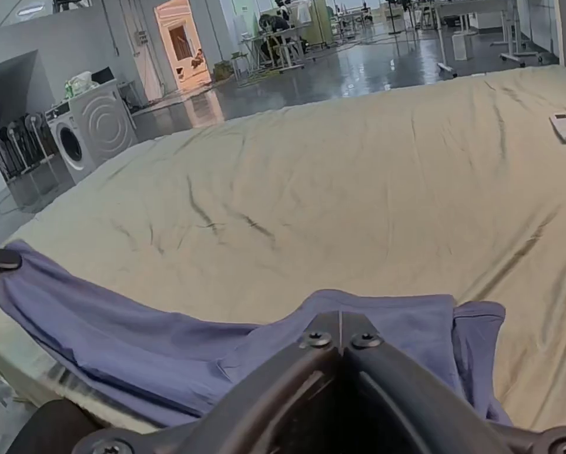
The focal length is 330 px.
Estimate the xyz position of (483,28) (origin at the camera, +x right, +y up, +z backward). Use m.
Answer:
(3.455, 3.425, -4.375)

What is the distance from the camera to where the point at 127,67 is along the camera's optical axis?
7.14 metres

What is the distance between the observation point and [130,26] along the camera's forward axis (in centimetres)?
668.5

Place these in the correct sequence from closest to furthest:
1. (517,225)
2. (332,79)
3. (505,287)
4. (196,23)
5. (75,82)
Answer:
(505,287) < (517,225) < (75,82) < (332,79) < (196,23)

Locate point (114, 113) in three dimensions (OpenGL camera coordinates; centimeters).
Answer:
(-159.3, 96.7, -274.3)

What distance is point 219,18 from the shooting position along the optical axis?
642.9cm

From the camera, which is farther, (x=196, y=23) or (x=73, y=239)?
(x=196, y=23)

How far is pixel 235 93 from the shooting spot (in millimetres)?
5152

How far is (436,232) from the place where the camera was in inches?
16.39

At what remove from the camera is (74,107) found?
7.813 feet

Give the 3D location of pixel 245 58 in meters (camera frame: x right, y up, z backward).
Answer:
(-0.914, 3.622, -6.653)

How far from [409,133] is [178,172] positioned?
64.8 centimetres

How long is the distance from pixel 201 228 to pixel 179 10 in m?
8.23

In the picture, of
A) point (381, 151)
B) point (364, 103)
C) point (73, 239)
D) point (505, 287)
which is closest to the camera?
point (505, 287)

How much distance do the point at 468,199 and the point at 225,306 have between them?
0.38 meters

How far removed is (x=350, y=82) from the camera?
358.3 centimetres

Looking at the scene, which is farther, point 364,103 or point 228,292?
point 364,103

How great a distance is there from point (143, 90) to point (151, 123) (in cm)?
287.0

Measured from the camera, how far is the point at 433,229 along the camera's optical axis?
423mm

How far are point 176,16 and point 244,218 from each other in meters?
8.30

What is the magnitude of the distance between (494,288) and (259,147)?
0.73 m

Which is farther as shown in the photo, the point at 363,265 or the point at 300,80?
the point at 300,80

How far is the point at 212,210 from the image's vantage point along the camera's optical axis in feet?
2.22
